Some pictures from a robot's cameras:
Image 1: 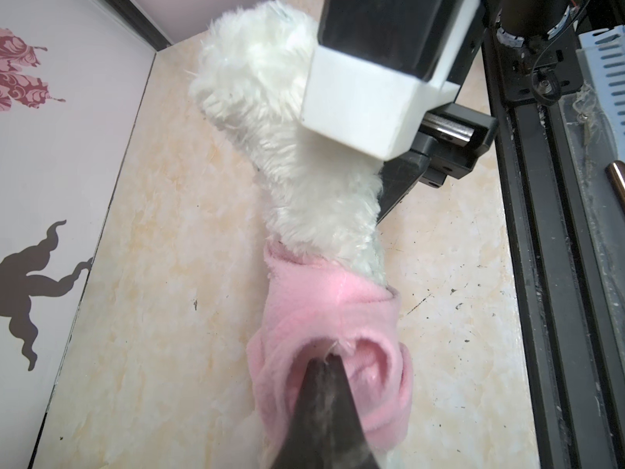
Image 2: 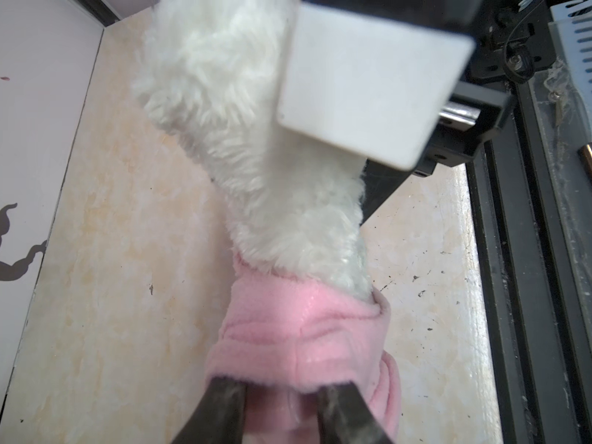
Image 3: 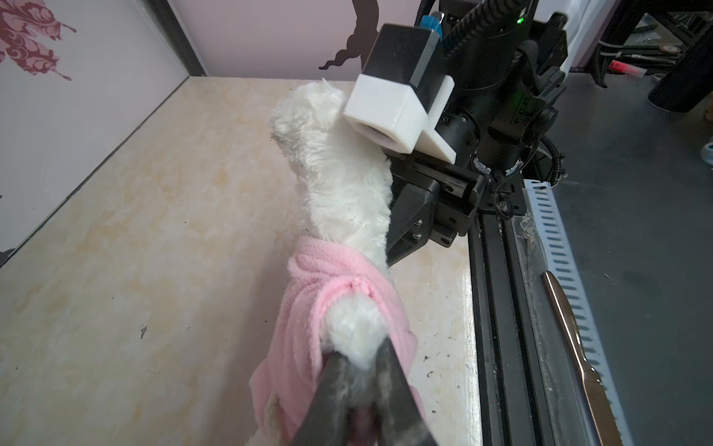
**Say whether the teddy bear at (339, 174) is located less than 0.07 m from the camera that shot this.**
No

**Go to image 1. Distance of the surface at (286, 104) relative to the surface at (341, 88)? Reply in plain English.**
It's about 0.027 m.

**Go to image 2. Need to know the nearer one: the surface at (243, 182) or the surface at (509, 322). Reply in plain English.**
That's the surface at (243, 182).

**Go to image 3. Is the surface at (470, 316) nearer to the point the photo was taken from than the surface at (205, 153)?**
Yes

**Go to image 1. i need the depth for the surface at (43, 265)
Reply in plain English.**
0.517 m, roughly.

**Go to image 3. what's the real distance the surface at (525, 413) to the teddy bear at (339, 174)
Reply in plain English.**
Close to 0.297 m.

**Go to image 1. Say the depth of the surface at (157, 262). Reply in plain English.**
About 0.468 m.

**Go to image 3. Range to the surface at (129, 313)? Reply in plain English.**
0.332 m.

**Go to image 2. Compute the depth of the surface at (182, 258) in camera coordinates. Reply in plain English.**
Looks like 0.356 m.

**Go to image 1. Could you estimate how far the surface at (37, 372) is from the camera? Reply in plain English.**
I'd estimate 0.504 m.

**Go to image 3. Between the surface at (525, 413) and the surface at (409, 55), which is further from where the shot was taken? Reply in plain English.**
The surface at (525, 413) is further.

